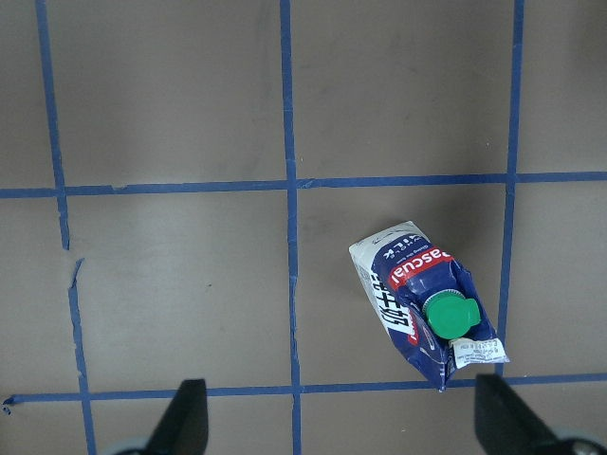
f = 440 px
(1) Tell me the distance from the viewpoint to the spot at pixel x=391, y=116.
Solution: Around 46.2 centimetres.
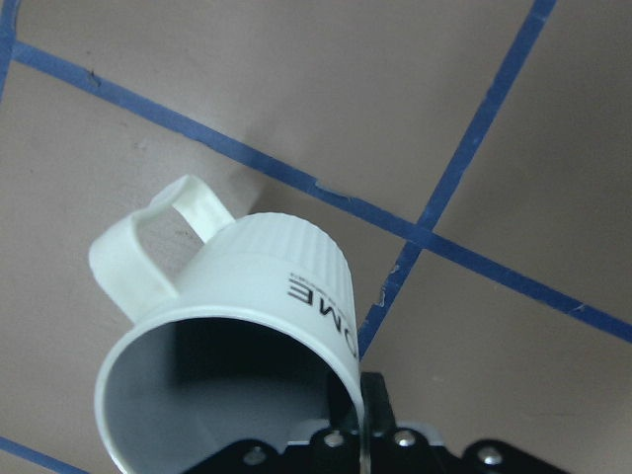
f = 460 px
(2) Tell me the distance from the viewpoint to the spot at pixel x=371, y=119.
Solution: Around 25.6 centimetres.
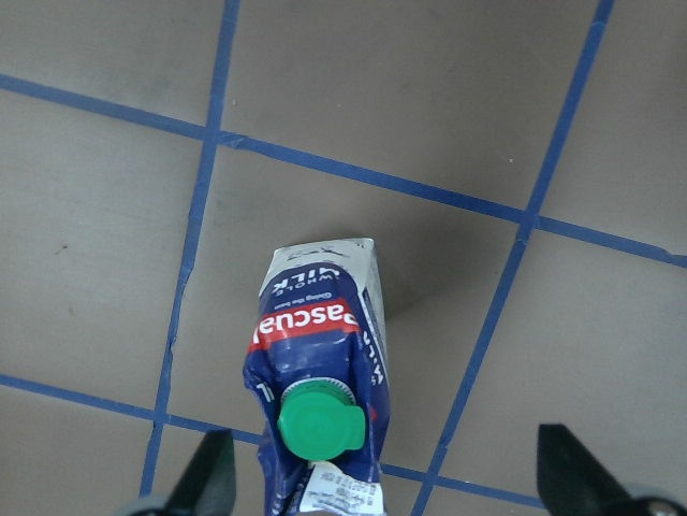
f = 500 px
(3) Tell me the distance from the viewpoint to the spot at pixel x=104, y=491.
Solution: Around 44.1 centimetres.
